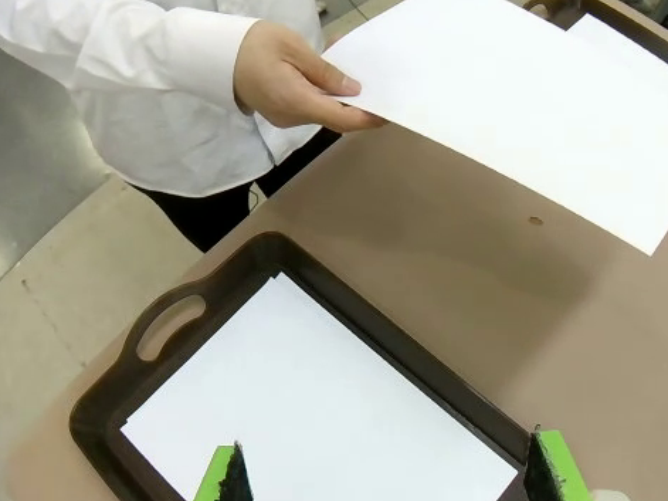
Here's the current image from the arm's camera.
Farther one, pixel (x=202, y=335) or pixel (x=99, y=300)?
Pixel (x=99, y=300)
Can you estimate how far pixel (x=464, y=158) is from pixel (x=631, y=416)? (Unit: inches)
13.5 inches
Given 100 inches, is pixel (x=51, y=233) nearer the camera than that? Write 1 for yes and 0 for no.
1
